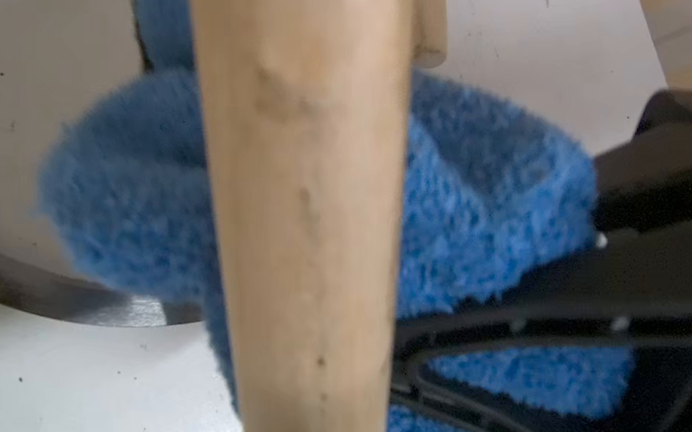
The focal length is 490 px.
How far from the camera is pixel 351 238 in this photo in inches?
2.28

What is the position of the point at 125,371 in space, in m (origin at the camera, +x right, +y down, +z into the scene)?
(-0.091, 0.060, 0.197)

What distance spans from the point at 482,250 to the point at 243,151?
0.151ft

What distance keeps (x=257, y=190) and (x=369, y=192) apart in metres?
0.013

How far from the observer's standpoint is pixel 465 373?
0.100m

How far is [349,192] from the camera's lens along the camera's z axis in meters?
0.055

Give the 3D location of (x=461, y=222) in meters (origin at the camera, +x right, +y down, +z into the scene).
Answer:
(0.018, 0.001, 0.081)

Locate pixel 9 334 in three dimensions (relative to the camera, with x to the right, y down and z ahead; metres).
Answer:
(-0.126, 0.042, 0.176)

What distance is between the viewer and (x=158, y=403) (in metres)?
0.203

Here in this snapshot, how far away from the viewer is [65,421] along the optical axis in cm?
18.2

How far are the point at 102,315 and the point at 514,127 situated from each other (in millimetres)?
175

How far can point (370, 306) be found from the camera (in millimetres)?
65

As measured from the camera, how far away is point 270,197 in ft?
0.178

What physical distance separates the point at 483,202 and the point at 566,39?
1.352 ft

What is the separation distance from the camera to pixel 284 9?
0.150ft

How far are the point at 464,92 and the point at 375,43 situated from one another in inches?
1.95

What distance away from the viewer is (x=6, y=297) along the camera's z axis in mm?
175
